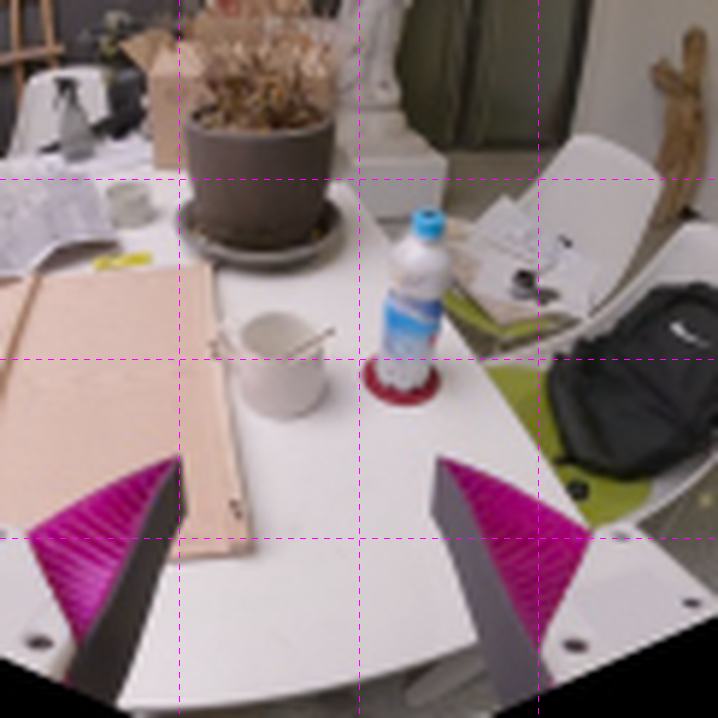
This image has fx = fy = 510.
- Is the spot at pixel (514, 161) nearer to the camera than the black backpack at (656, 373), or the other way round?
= black backpack at (656, 373)
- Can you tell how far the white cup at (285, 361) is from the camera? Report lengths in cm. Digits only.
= 49.6
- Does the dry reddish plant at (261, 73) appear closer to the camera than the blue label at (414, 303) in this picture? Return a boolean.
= False
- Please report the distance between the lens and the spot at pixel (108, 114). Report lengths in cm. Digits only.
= 164.5
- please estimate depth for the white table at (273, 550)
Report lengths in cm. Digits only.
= 42.7
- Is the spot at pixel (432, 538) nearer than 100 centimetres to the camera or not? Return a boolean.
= True
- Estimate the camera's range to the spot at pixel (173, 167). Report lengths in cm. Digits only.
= 99.6
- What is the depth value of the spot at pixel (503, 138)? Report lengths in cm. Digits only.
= 362.6
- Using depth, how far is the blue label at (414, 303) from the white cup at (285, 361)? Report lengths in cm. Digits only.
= 13.9
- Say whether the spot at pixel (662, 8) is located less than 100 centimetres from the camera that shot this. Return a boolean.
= False
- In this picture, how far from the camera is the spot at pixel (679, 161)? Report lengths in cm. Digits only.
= 264.7
